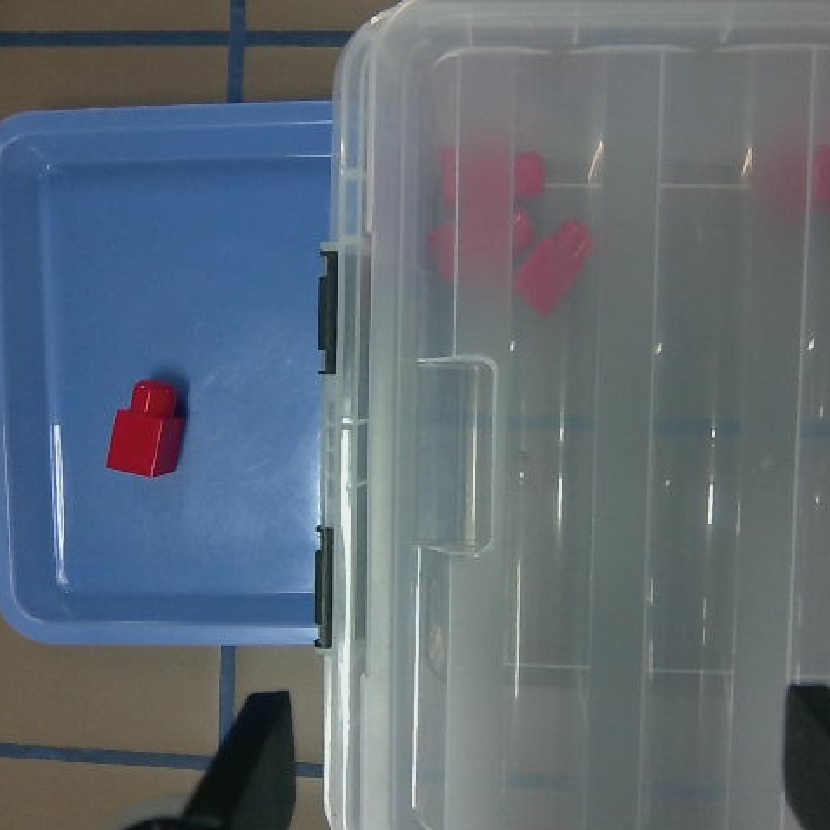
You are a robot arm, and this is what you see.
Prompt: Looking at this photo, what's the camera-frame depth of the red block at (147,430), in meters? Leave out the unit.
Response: 0.491

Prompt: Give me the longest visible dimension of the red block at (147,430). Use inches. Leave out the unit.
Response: 2.4

